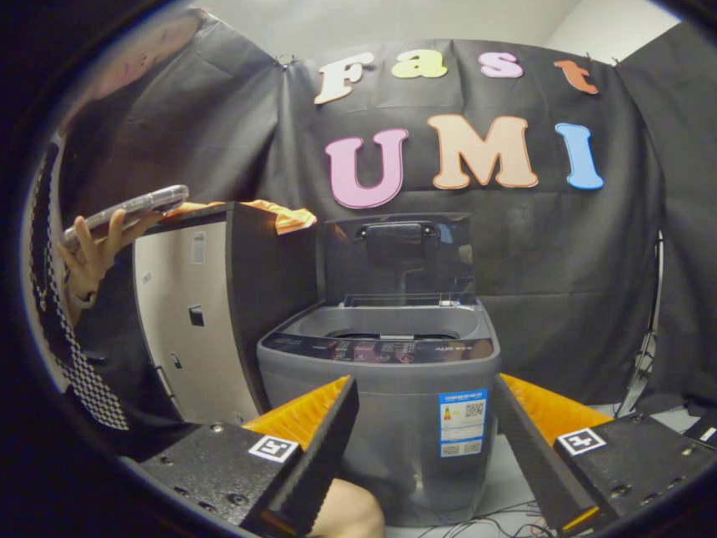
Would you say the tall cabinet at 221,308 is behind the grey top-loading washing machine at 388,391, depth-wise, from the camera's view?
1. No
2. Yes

2

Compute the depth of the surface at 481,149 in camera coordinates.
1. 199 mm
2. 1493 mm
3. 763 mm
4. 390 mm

3

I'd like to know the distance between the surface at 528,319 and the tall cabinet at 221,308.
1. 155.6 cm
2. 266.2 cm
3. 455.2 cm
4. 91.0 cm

4

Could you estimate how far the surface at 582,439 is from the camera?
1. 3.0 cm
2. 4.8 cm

2

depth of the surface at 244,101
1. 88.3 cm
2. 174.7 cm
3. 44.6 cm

1

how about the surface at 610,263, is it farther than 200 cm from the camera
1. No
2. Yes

1

